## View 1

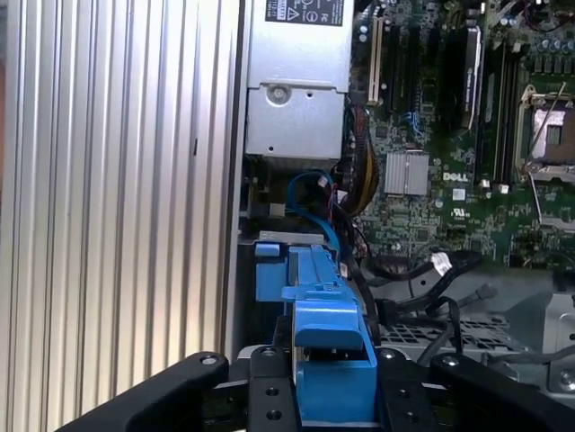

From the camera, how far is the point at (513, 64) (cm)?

35.6 cm

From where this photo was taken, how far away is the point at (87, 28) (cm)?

39.1 cm

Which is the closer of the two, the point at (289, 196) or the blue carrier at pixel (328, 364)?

The blue carrier at pixel (328, 364)

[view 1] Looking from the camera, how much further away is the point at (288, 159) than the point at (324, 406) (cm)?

14.0 cm

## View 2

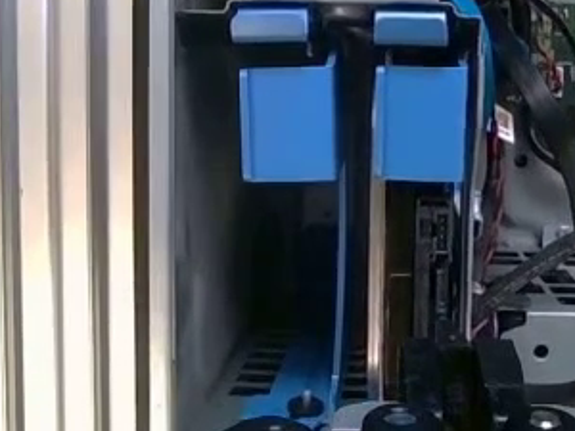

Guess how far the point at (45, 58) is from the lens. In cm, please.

33.7 cm

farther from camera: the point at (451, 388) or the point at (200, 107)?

The point at (200, 107)

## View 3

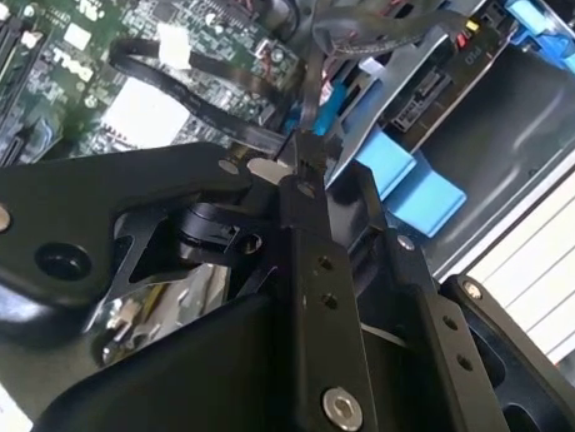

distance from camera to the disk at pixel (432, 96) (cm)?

19.9 cm

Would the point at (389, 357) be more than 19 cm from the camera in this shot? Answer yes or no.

No

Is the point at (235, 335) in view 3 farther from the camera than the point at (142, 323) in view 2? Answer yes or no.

No

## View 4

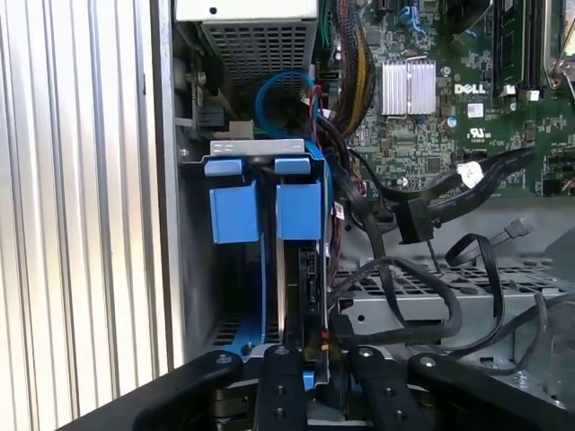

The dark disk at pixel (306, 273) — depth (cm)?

17.6 cm

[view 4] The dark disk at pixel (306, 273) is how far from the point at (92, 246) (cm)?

24.1 cm

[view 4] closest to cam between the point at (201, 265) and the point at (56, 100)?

The point at (201, 265)

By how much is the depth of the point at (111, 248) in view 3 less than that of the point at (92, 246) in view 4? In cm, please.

24.8 cm

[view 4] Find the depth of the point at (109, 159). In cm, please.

31.9 cm

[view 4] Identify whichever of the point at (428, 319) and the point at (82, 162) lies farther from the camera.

The point at (82, 162)

